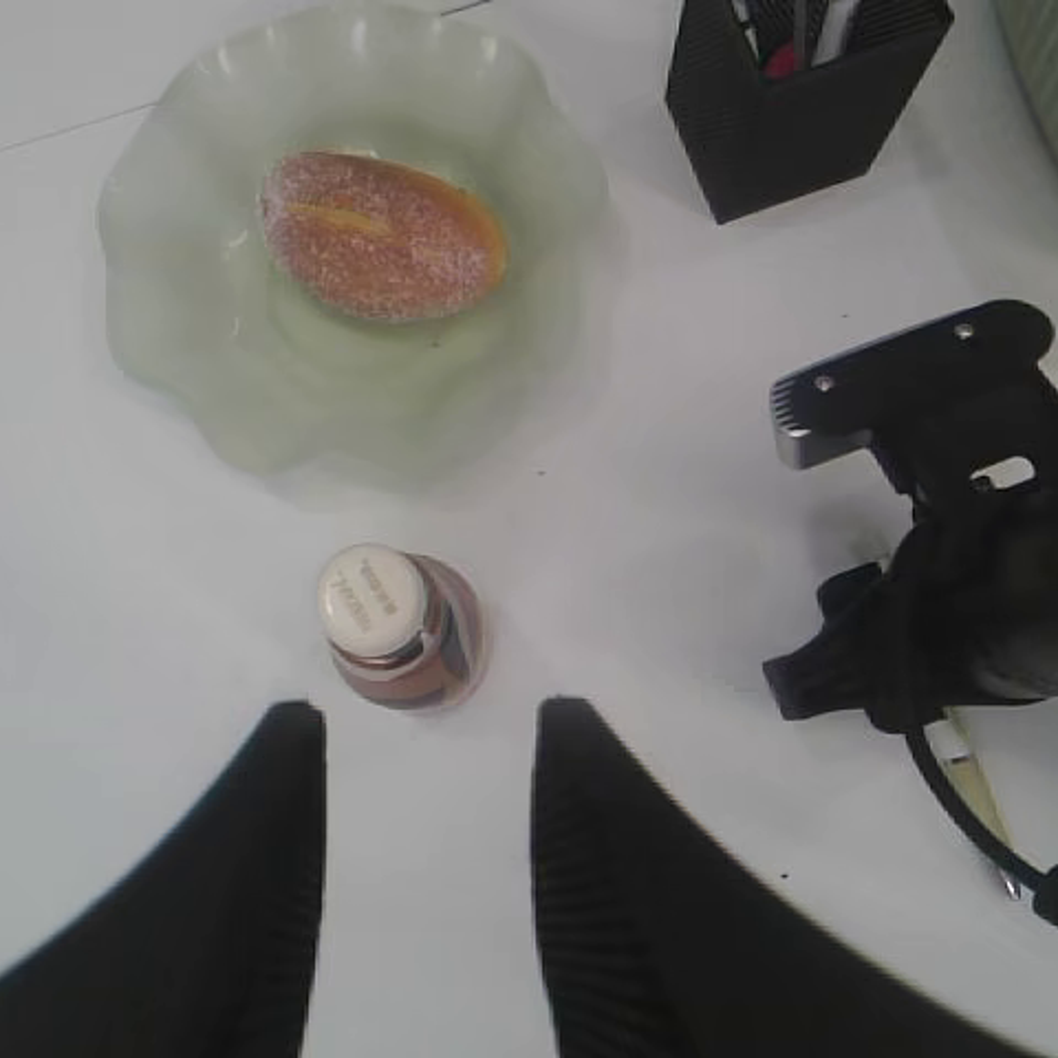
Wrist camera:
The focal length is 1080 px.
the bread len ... 11.0 cm
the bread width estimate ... 6.6 cm
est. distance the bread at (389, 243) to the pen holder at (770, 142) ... 15.8 cm
